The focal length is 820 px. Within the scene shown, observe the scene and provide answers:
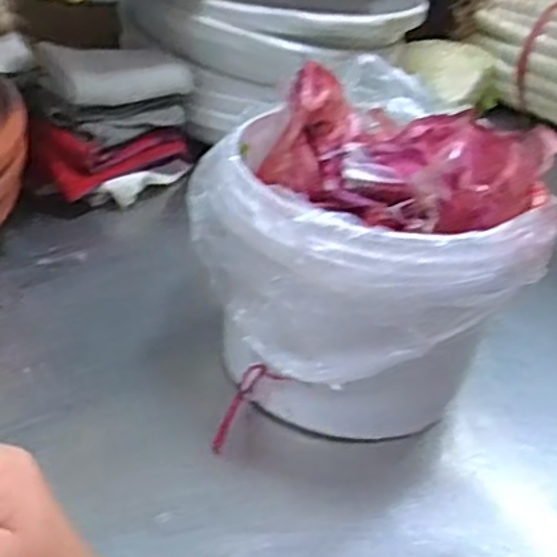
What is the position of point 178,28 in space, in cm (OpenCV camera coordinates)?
(-10.6, -26.5, 86.3)

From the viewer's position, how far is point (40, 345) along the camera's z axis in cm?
58.4

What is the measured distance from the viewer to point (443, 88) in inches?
38.99

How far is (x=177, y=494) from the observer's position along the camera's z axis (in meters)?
0.49

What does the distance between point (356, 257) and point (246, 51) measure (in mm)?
422

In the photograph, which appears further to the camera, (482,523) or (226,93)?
(226,93)

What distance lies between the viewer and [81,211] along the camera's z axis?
0.74 meters

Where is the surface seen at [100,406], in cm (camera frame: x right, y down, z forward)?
(-12.0, 8.6, 54.7)

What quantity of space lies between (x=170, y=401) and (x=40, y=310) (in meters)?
0.13

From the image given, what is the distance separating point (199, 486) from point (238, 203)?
0.563 feet

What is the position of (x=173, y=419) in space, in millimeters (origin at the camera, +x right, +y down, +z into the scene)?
(-70, 94, 545)

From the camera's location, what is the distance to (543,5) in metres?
1.10

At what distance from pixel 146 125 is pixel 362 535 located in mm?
445

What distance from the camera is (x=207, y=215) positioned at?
1.685 feet

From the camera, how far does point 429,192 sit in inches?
19.04

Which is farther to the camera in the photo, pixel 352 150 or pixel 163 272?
pixel 163 272

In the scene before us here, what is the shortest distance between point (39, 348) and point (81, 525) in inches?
6.44

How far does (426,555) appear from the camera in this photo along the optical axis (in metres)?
0.48

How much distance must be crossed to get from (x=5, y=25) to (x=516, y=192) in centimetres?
76.7

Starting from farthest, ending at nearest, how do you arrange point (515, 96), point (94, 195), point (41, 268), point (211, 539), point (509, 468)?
point (515, 96) > point (94, 195) > point (41, 268) > point (509, 468) > point (211, 539)

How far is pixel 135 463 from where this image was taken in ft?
1.67

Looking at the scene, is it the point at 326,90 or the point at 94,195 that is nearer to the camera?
the point at 326,90

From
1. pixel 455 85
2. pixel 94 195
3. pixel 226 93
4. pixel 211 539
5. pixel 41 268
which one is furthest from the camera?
pixel 455 85
